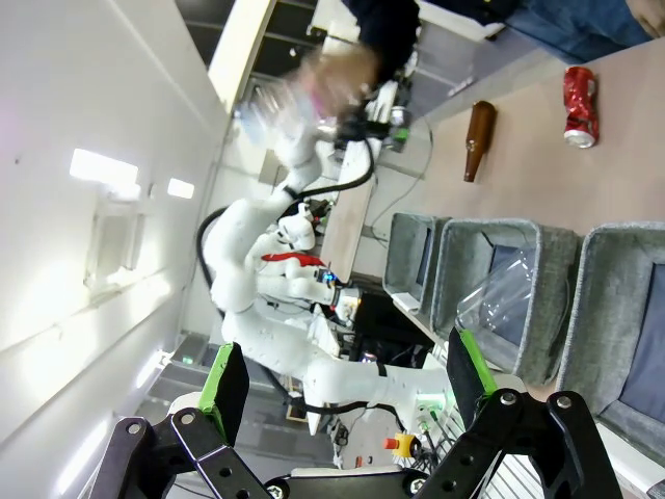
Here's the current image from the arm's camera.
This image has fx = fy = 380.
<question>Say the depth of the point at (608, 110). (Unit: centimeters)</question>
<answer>approximately 43.4 cm</answer>
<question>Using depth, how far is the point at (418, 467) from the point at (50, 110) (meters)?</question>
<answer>approximately 2.286 m</answer>
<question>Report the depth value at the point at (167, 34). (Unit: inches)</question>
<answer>approximately 100.5 in</answer>
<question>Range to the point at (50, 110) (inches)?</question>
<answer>approximately 59.4 in</answer>
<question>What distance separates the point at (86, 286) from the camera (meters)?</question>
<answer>approximately 2.348 m</answer>
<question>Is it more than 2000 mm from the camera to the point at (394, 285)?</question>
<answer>nope</answer>
